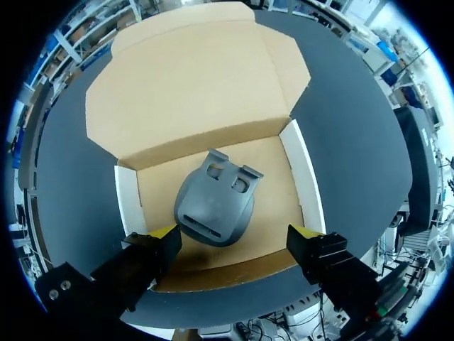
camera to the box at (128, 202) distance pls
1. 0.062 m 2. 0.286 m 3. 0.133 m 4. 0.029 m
3.
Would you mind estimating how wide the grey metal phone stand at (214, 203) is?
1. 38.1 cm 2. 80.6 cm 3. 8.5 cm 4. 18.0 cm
3.
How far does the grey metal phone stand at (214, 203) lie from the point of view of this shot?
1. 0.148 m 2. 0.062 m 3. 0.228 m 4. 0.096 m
1.
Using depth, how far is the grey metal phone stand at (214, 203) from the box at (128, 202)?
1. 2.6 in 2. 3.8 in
2.
